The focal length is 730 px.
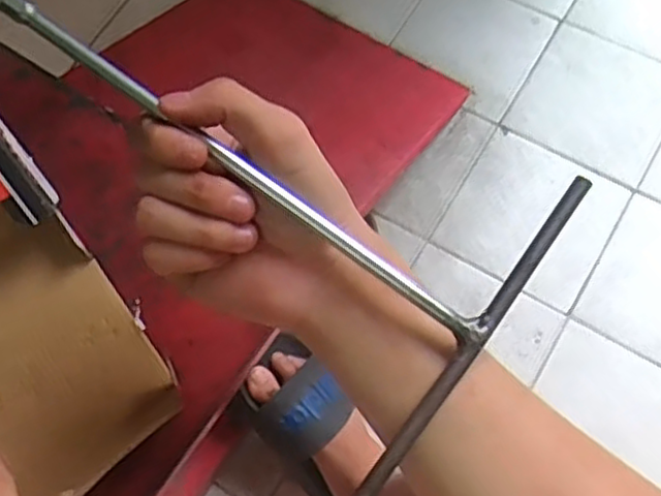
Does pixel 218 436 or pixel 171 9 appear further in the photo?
pixel 171 9

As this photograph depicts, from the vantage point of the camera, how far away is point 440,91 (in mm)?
985

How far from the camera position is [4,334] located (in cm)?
45.1

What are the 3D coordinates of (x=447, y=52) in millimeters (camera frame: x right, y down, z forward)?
(164, -274, 1022)

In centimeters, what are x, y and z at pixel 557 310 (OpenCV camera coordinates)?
(27.7, 7.6, 90.1)

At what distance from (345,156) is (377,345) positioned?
58.5cm

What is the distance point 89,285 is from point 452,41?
73.1cm

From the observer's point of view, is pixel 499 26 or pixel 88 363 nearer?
pixel 88 363

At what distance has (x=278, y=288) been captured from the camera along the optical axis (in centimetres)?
31.2

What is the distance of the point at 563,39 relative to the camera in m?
1.002

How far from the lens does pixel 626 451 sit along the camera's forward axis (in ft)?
2.841

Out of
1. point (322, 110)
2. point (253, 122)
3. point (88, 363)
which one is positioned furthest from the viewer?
point (322, 110)

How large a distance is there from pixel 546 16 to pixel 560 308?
0.419 metres

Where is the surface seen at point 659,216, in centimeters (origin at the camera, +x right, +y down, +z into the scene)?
(42.1, -4.1, 94.9)

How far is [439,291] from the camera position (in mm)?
941

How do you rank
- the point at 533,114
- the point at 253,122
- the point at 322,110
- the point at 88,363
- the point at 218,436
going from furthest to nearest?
the point at 533,114 > the point at 322,110 > the point at 218,436 > the point at 88,363 > the point at 253,122

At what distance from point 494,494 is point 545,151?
0.747 metres

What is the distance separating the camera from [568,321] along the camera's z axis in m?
0.898

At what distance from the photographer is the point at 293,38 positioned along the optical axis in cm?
95.5

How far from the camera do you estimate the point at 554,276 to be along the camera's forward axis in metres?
0.914

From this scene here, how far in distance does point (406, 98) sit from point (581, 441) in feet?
2.306

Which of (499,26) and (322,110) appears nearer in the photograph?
(322,110)

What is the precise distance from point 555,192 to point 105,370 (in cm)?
68.0
